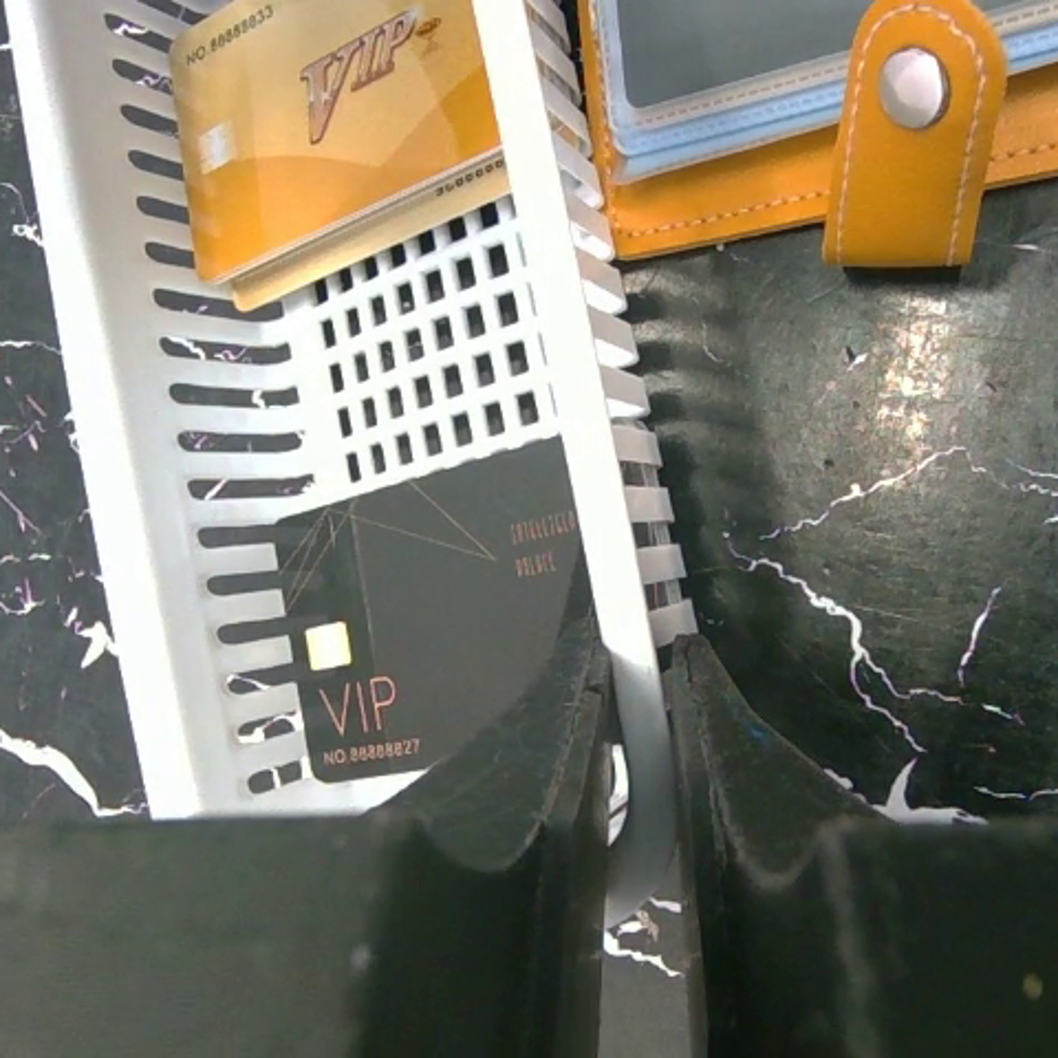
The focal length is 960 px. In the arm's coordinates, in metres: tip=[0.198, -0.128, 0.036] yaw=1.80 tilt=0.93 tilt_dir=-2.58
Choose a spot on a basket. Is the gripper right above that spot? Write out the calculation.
Basket: at (221, 395)
Spot straight below the gripper: (695, 635)
Offset right in the picture: about -0.106 m
Offset up in the picture: about 0.047 m
Picture right, in the arm's axes = (cos(yaw), sin(yaw)) = (cos(1.80), sin(1.80)) = (-0.227, 0.974)
Picture up, in the arm's axes = (-sin(yaw), cos(yaw)) = (-0.974, -0.227)
Move = offset right * picture right + offset up * picture up = -0.106 * (-0.227, 0.974) + 0.047 * (-0.974, -0.227) = (-0.022, -0.114) m
Target = tip + move = (0.198, -0.128) + (-0.022, -0.114) = (0.176, -0.242) m
Length of the move = sqrt((-0.022)^2 + (-0.114)^2) = 0.116 m
Lined up (within 0.02 m)? 0.116 >= 0.02, so no
